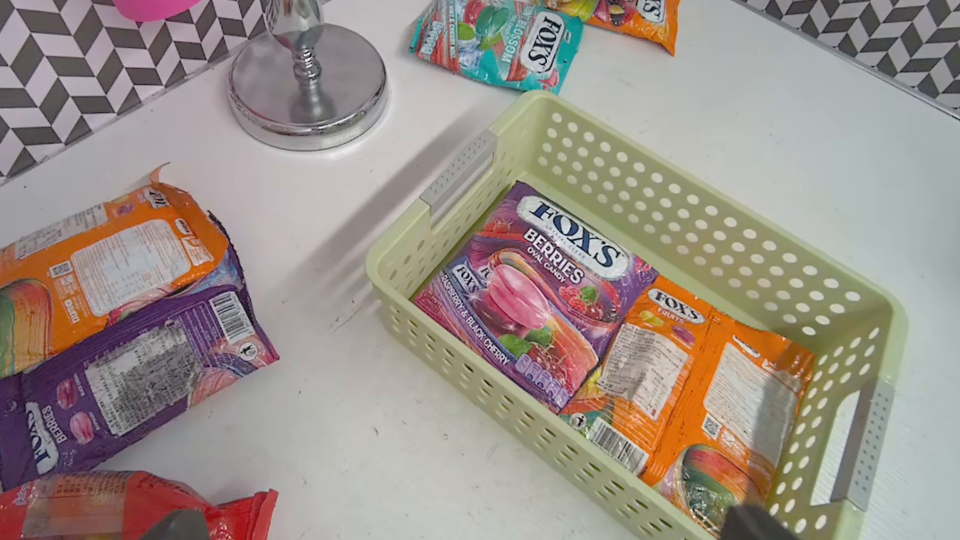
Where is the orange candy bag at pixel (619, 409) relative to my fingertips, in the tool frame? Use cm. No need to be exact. 12 to the right, 18 down, 20 forward
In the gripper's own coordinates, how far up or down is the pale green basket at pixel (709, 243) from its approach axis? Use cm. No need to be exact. 11 down
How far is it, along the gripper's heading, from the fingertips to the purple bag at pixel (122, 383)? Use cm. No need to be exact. 20
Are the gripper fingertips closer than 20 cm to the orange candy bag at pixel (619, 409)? No.
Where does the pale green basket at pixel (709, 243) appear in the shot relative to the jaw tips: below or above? Above.
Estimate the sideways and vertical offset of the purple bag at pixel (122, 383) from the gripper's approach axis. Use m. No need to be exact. 0.20 to the left, 0.16 down
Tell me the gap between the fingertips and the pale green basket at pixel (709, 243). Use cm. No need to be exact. 37
